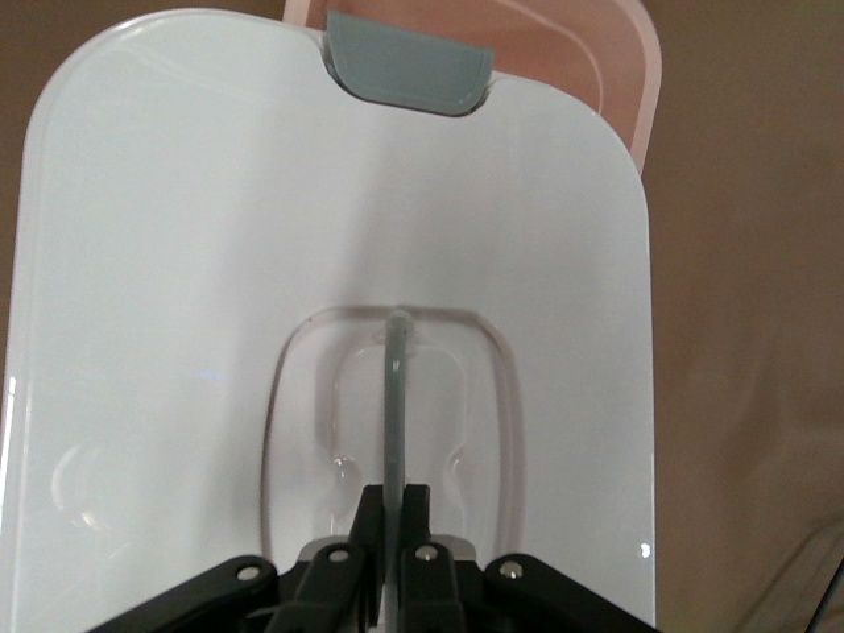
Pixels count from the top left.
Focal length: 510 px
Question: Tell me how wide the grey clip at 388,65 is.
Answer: Edge to edge, the grey clip at 388,65 spans 0.030 m.

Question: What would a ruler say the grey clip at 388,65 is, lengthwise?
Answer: The span of the grey clip at 388,65 along its longest direction is 0.063 m.

